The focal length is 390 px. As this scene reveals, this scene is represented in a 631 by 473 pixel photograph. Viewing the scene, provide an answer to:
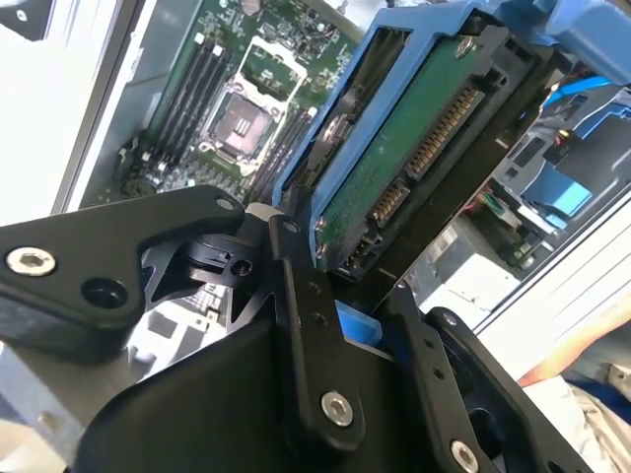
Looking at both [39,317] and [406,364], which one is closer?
[39,317]

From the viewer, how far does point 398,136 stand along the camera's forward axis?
10.9cm

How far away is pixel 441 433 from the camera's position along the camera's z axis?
2.85 inches

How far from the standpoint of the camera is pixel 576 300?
38.8cm

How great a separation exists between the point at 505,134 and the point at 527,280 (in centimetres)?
33.7

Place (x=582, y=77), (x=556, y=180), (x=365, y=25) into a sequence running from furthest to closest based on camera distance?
(x=365, y=25), (x=556, y=180), (x=582, y=77)

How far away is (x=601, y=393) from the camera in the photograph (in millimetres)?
1047

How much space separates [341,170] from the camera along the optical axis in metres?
0.129

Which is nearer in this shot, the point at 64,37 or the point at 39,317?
the point at 39,317

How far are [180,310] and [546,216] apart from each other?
36.8cm

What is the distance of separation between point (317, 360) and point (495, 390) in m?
0.053

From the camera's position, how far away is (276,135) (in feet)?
1.525

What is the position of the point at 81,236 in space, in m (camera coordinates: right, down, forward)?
(-0.045, 0.000, 0.075)

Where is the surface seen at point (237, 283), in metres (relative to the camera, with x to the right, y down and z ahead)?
(-0.021, 0.014, 0.109)

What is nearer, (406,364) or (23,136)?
(406,364)

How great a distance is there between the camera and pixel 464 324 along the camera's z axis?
121mm

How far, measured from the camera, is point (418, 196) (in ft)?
0.337

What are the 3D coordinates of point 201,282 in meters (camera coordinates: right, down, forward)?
(-0.030, 0.013, 0.106)

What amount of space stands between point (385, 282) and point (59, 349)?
0.080 meters

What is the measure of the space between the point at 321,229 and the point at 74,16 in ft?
1.571

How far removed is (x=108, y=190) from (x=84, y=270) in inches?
16.90

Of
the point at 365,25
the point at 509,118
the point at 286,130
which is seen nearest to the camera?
the point at 509,118

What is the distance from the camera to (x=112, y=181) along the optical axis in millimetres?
445
